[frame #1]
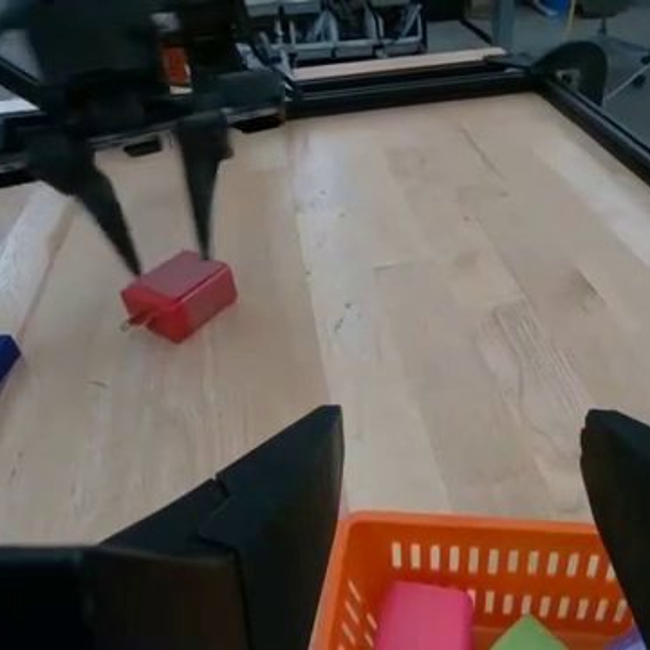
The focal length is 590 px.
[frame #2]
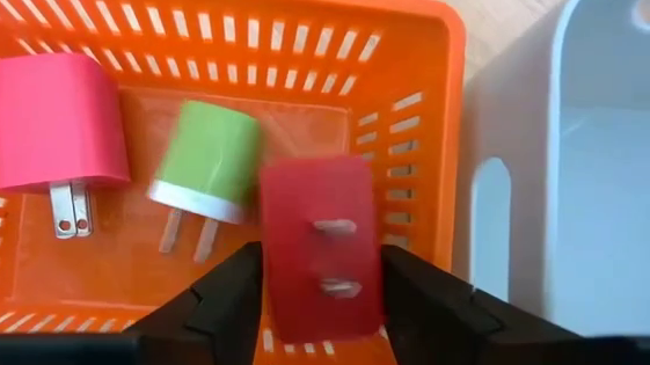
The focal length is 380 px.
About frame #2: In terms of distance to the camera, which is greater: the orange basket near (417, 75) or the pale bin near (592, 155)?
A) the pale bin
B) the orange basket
A
